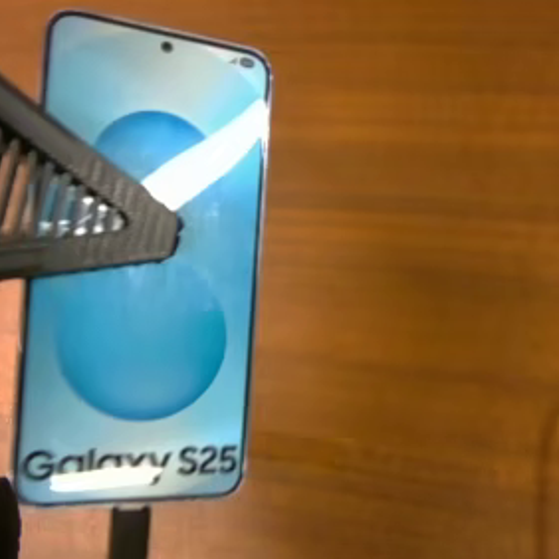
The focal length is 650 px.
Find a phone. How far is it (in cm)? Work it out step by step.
Pixel: (133, 375)
Opposite edges: (126, 500), (160, 28)
Apparent span = sqrt((160 - 126)**2 + (500 - 28)**2) = 473 px
Physical span ~ 14.4 cm
Depth = focal length * physical span / apparent span = 650 * 14.4 / 473 = 19.8 cm
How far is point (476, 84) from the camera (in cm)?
43.0
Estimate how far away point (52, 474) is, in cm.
18.7
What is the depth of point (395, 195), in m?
0.407
